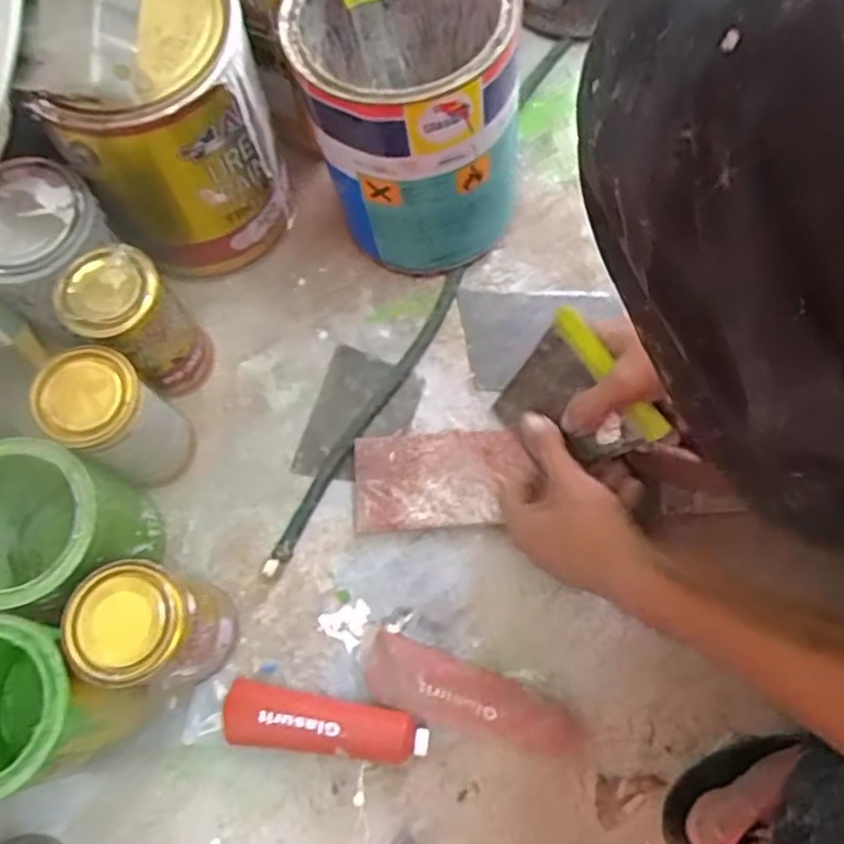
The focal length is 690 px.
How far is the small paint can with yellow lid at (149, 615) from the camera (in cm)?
47.4
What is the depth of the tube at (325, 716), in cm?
50.6
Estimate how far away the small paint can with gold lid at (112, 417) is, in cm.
52.5
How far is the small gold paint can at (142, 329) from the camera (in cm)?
55.1
